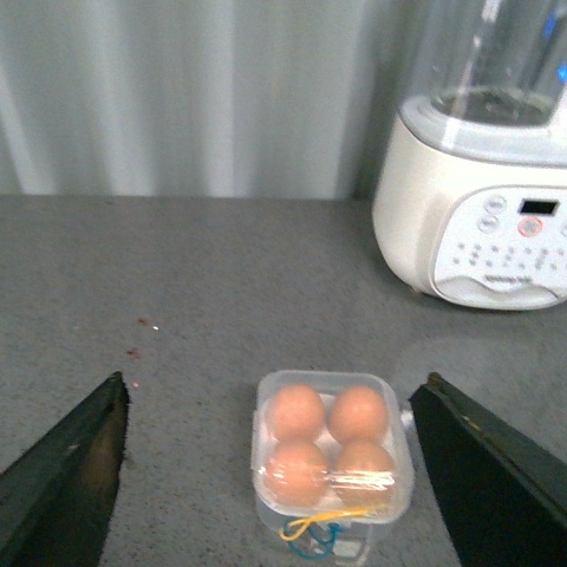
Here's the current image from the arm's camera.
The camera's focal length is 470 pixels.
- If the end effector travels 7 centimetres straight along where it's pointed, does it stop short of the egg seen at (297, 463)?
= Yes
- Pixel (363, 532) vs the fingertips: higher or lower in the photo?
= Lower
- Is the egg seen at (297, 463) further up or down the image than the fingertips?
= Down
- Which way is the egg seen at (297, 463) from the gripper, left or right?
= right
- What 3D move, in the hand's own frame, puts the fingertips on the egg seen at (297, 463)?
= Right: 3.5 centimetres, down: 17.1 centimetres and forward: 12.3 centimetres
